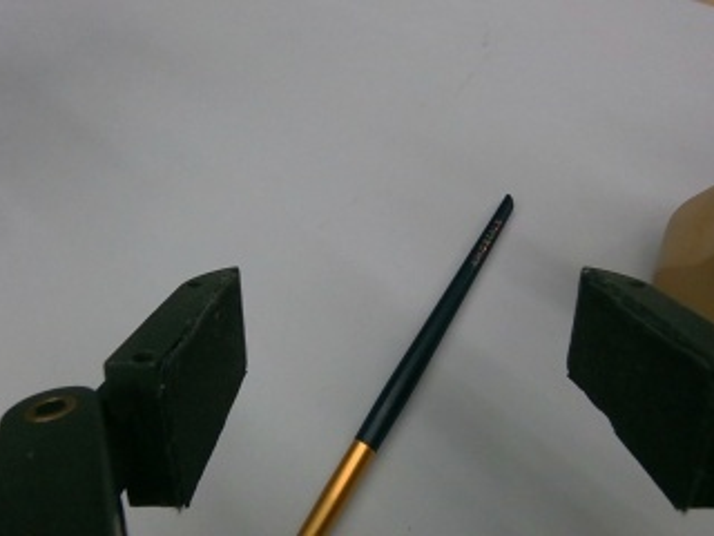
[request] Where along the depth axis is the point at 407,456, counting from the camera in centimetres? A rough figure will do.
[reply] roughly 14cm
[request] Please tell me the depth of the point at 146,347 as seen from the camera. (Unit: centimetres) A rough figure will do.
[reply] roughly 7cm
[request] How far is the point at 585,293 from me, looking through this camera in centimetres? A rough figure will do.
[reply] roughly 9cm
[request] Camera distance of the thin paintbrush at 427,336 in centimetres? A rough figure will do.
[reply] roughly 16cm
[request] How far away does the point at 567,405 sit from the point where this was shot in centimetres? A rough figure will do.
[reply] roughly 14cm
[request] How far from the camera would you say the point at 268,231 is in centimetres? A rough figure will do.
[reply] roughly 19cm
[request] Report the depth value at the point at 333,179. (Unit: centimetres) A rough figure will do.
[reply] roughly 20cm
